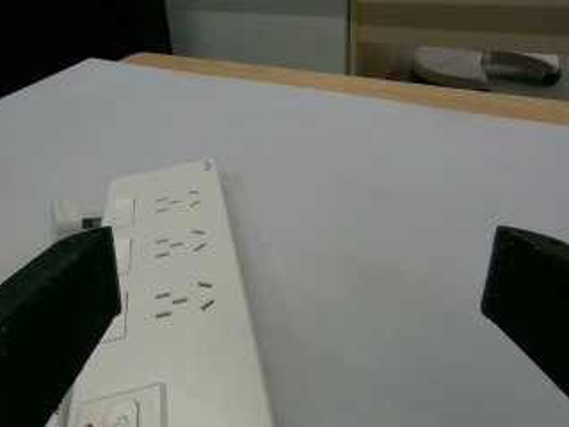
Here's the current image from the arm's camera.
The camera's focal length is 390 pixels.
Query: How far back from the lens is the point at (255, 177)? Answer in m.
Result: 0.325 m.
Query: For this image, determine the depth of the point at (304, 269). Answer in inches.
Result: 9.6 in.
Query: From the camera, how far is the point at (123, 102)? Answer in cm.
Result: 47.7 cm.
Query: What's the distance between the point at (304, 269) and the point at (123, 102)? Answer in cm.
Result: 36.3 cm.
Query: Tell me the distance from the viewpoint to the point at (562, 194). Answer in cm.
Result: 27.8 cm.
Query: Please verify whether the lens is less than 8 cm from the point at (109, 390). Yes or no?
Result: No.
